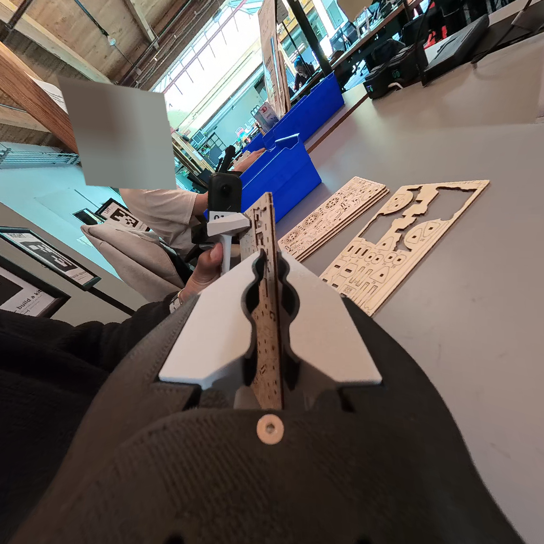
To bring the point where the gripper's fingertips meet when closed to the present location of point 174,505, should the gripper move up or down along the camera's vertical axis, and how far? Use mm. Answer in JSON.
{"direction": "down", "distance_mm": 55}

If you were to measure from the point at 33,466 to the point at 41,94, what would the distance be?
2.06 meters

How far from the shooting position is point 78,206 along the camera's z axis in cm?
419.4

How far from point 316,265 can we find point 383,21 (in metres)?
2.50

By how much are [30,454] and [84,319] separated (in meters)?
3.27

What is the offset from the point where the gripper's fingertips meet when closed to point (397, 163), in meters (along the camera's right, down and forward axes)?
(0.180, -0.141, 0.174)

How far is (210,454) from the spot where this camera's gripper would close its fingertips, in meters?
0.12

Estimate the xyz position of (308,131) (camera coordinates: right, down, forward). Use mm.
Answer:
(134, -517, 838)

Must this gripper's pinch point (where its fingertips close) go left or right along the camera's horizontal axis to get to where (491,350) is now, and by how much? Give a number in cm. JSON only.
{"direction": "right", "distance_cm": 12.5}

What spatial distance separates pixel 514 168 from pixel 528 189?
3.4 cm

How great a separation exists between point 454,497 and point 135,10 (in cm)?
576.9

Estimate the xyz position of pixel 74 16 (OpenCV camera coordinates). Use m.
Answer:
(-2.744, -3.552, 3.174)

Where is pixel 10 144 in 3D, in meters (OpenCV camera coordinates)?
(-4.234, -2.070, 3.693)

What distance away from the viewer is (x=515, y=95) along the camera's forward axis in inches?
10.02

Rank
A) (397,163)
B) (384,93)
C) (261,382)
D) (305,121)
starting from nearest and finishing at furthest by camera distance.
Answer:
(261,382) < (397,163) < (384,93) < (305,121)

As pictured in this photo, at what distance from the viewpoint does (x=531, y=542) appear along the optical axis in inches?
3.40

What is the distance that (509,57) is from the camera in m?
0.31

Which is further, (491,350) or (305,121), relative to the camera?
(305,121)

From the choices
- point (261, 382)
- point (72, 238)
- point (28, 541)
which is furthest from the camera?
point (72, 238)

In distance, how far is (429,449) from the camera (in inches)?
1.98

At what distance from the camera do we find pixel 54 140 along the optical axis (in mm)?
4497

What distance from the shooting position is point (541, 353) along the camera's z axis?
116 millimetres

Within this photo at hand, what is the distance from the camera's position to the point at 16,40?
276.2 centimetres

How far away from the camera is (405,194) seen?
26.7 cm

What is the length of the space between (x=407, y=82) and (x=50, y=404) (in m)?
0.85

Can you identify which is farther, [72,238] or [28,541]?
[72,238]

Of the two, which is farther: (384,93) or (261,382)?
(384,93)
